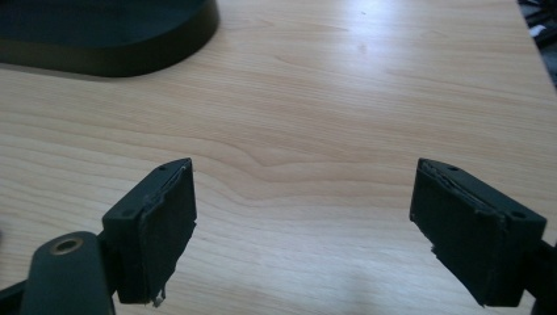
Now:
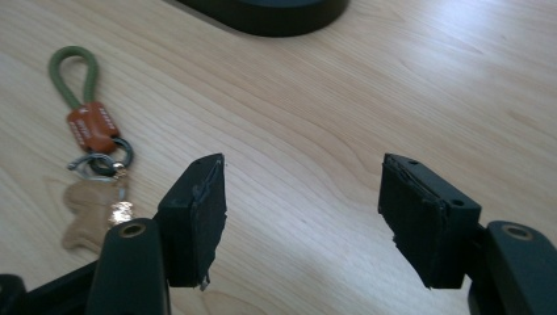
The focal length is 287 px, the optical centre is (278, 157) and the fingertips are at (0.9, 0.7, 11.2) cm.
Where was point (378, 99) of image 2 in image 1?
[262, 95]
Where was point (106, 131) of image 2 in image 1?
out of view
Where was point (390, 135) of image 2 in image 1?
[280, 125]
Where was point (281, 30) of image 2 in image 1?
[156, 64]
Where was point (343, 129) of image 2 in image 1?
[231, 134]
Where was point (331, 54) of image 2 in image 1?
[209, 71]
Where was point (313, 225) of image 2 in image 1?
[215, 239]
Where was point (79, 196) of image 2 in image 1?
out of view
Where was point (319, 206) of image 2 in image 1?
[219, 217]
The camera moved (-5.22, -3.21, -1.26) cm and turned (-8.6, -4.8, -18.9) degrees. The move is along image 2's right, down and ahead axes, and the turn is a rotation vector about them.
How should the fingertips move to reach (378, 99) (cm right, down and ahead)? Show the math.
Same point in image 1: (262, 95)
Lens distortion: small
Without the rotation = (262, 95) rotated by (8.6, 4.8, 18.9) degrees = (315, 51)
Parallax in x = 315 − 378 = -63 px
Pixels from centre = 315 − 278 = 37 px
Depth = (focal length × move right − pixels from centre × move ahead) / parallax = (287 × (-5.22) − 37 × (-1.26)) / (-63) = (-1498.14 − (-46.62)) / (-63) = -1451.52 / (-63) = 23.0 cm
Right of the camera = (x − centre x) × depth / focal length = (378 − 278) × 23.0 / 287 = 8.0 cm
Down from the camera = (y − centre y) × depth / focal length = (99 − 157) × 23.0 / 287 = -4.6 cm
From the fingertips = (right, down, depth) − fingertips = (8.0, -4.6, 23.0) − (0.9, 0.7, 11.2) = (7.1, -5.3, 11.8) cm
Between the fingers? no
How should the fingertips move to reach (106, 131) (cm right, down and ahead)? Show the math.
Same point in image 1: out of view, so can't triangulate
Depth ≈ 19.1 cm
Right of the camera ≈ -11.6 cm
Down from the camera ≈ -1.8 cm
From the fingertips = (right, down, depth) − fingertips = (-11.6, -1.8, 19.1) − (0.9, 0.7, 11.2) = (-12.5, -2.5, 7.9) cm
Between the fingers? no
